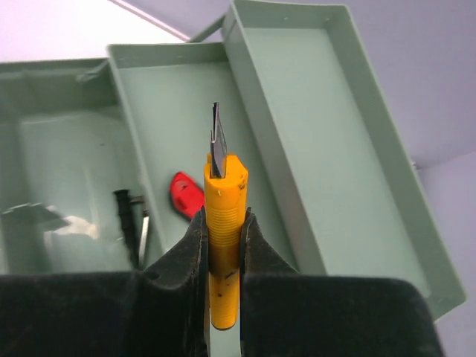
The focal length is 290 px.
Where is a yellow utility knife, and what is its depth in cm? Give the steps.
Pixel: (225, 174)
Edges: (206, 216), (244, 216)
Apparent size = 244 - 206 = 38 px
Real size ≈ 1.5 cm
Depth = focal length * real size / apparent size = 290 * 1.5 / 38 = 11.4 cm
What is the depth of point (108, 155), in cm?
43.1
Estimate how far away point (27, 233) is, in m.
0.338
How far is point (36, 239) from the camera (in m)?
0.358
